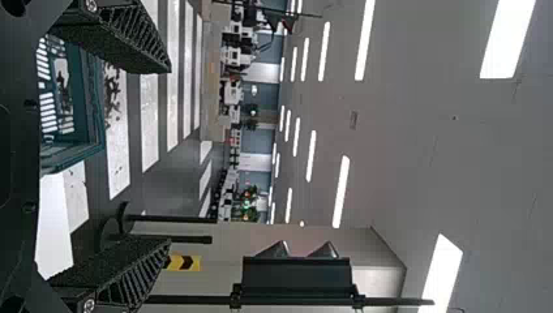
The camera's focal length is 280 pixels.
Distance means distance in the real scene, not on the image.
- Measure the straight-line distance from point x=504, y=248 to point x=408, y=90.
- 5.5 ft
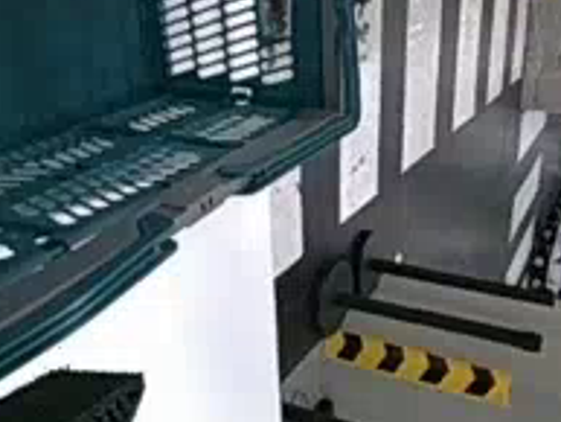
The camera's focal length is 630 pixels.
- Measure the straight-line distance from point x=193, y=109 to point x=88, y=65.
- 0.2 ft
